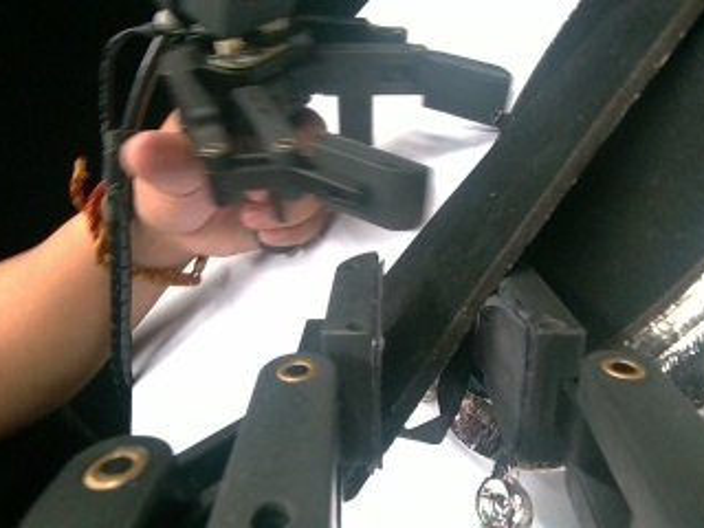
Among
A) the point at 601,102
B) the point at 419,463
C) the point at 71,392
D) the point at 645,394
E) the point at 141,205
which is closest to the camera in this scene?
the point at 645,394

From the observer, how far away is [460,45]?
28.4 cm

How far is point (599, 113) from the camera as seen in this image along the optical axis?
0.080 m

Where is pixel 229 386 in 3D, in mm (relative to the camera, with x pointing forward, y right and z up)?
(233, -58, -58)

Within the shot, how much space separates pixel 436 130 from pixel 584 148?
177 millimetres

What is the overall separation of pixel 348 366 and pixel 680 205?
0.212ft

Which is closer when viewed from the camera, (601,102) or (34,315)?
(601,102)

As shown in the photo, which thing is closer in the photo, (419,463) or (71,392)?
(419,463)

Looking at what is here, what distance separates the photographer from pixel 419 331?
0.090 meters

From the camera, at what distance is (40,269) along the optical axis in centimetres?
29.0

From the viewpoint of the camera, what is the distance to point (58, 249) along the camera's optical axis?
11.30 inches

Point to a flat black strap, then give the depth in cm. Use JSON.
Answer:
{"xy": [537, 188], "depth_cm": 8.3}

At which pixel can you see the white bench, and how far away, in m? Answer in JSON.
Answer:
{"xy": [254, 320], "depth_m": 0.257}

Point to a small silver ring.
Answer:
[498, 500]

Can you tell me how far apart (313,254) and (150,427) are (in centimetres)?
12.6

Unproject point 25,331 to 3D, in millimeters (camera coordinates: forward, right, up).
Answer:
(294, -190, -39)

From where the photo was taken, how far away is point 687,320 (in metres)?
0.077

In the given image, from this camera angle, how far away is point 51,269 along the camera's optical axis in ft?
0.944

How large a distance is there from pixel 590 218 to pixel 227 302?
23.3 centimetres

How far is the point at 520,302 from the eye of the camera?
7.8cm
